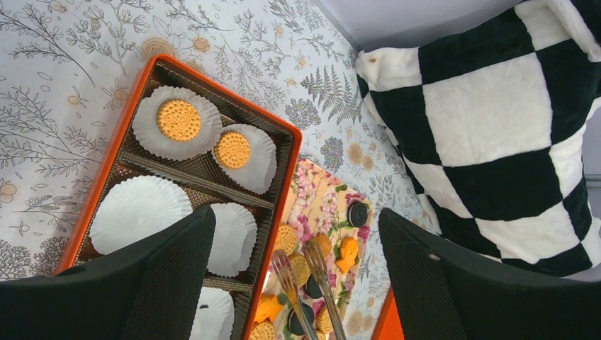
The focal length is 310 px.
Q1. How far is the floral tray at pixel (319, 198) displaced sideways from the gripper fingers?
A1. Right: 3.1 cm.

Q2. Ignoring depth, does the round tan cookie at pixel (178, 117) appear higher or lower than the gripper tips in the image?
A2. Higher.

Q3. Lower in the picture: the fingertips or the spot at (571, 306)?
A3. The spot at (571, 306).

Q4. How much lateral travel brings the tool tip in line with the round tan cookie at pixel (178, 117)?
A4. Left: 13.9 cm.

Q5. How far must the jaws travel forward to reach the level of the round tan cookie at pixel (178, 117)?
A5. Around 18.9 cm.

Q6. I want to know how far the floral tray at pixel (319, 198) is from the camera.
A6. Around 50.4 cm.

